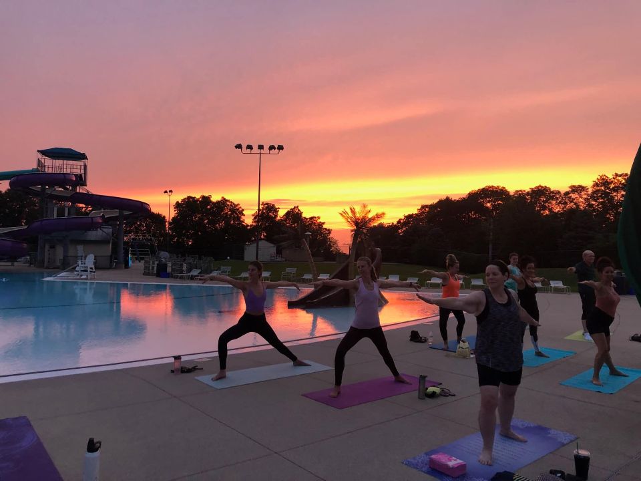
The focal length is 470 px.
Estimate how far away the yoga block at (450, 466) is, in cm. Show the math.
Opposite edges: (429, 457), (466, 472)
Physical size ≈ 35.2 cm
Apparent size = √((466 − 429)² + (472 − 457)²) = 40 px
Depth = focal length × physical size ÷ apparent size = 470 × 35.2 ÷ 40 = 413.6 cm
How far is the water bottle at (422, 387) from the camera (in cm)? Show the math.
Opposite edges: (422, 374), (421, 399)
Physical size ≈ 33.9 cm
Apparent size = √((422 − 421)² + (399 − 374)²) = 25 px
Depth = focal length × physical size ÷ apparent size = 470 × 33.9 ÷ 25 = 637.3 cm
